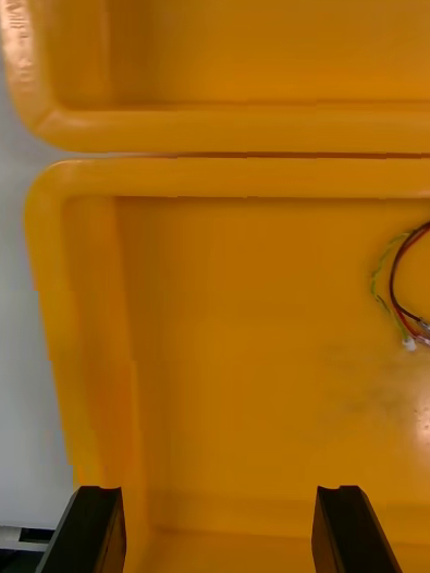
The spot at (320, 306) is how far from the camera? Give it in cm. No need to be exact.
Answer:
25cm
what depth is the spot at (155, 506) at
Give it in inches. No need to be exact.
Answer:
13in
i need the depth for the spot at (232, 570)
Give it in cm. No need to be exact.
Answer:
31cm
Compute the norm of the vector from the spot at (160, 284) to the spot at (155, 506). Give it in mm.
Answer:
184mm
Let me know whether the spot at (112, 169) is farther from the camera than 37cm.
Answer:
no
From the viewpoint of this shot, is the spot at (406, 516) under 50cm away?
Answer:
yes
